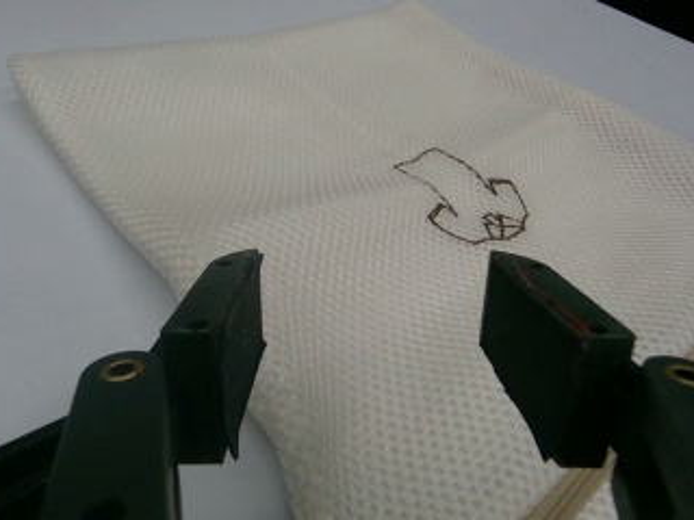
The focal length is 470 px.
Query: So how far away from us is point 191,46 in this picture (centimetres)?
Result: Somewhere near 29.7 centimetres.
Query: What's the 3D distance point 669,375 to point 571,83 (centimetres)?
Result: roughly 34.7 centimetres
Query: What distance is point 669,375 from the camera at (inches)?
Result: About 2.7 inches.
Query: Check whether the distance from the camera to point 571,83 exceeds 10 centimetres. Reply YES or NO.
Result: YES
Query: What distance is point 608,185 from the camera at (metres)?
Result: 0.278 metres or so.
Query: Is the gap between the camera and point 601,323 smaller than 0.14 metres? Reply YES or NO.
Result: YES
